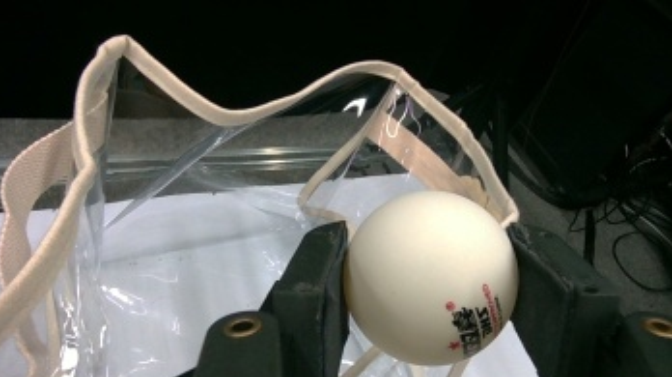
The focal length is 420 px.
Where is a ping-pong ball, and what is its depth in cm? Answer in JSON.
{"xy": [429, 265], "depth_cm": 8.3}
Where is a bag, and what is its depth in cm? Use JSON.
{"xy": [99, 269], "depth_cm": 33.3}
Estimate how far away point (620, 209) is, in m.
1.657
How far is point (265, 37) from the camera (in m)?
0.959
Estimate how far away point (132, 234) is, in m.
0.361
